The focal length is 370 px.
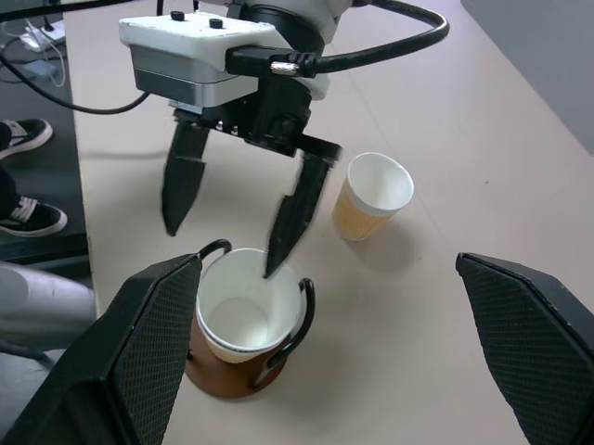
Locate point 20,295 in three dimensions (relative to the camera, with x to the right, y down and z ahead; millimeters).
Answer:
(-309, 83, 412)

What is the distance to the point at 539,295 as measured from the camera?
0.237 ft

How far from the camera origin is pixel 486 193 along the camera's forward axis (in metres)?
0.519

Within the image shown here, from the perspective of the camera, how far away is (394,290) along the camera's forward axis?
0.405m

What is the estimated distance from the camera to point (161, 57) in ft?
0.451

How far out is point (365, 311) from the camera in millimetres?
382

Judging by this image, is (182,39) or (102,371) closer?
(102,371)

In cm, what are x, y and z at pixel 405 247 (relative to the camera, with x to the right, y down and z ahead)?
(13.5, 3.0, 43.9)

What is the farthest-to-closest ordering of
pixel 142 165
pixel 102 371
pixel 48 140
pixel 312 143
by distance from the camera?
pixel 48 140
pixel 142 165
pixel 312 143
pixel 102 371

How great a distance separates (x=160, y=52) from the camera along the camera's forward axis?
0.448ft

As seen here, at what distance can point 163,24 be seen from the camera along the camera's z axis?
0.452 feet

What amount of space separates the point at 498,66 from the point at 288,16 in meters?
0.702

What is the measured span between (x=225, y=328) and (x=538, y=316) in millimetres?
299

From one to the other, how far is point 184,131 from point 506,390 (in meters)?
0.200

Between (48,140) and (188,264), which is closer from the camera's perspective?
(188,264)

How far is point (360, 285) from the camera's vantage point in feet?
1.306

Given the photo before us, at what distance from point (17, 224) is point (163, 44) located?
1.160 meters

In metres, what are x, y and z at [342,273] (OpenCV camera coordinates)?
(0.055, 0.055, 0.401)

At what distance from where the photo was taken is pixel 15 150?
117.0 cm

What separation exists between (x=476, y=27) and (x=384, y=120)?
446 mm

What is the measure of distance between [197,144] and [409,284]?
0.292 metres

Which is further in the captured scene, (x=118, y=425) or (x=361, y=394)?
(x=361, y=394)

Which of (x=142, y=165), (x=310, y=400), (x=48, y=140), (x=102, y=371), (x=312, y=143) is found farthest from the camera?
(x=48, y=140)
